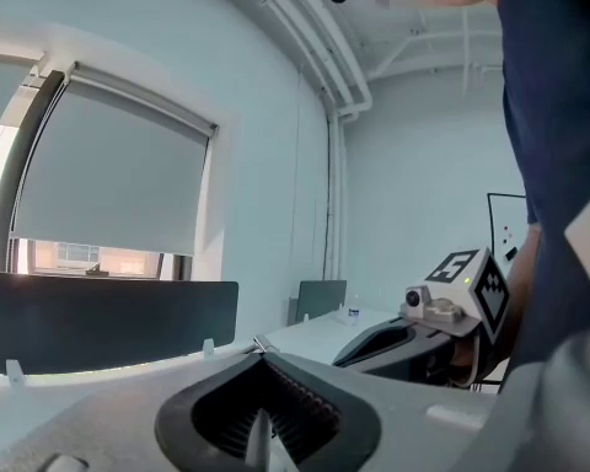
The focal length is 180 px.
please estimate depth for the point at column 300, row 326 94.3 centimetres
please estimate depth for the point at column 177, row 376 34.6 centimetres
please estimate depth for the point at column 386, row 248 154.2 centimetres
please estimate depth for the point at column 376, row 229 161.2 centimetres
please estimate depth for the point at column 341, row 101 173.5 centimetres
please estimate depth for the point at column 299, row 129 129.9 centimetres
